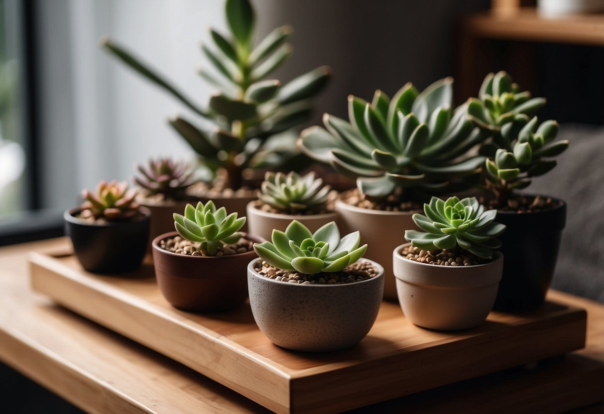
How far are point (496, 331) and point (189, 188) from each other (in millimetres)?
521

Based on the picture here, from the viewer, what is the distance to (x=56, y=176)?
6.37 feet

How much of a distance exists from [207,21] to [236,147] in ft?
1.89

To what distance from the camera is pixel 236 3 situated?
42.2 inches

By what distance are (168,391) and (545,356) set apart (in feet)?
1.36

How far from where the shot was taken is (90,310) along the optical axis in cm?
97

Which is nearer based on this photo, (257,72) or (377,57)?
(257,72)

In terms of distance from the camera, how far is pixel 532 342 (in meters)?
0.81

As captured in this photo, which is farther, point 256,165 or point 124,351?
point 256,165

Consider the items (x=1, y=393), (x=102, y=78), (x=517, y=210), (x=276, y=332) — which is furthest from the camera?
(x=102, y=78)

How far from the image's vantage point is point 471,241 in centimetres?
75

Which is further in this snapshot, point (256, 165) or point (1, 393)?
point (1, 393)

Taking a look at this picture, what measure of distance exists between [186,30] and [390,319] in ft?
3.23

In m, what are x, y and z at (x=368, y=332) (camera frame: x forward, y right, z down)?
(0.75, 0.07, 0.13)

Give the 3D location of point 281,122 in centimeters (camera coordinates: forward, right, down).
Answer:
(113, -3, -13)

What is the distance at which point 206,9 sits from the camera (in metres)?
1.54

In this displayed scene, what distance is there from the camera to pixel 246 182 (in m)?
1.13

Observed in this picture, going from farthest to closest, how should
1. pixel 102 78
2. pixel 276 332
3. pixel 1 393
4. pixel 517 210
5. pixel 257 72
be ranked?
pixel 102 78, pixel 1 393, pixel 257 72, pixel 517 210, pixel 276 332

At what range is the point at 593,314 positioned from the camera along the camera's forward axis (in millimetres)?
1052

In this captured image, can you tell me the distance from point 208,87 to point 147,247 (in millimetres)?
611

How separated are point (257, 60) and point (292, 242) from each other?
0.46m

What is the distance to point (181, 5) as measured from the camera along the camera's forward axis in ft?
5.24

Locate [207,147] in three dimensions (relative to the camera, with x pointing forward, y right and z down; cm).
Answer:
(107, -13, -9)
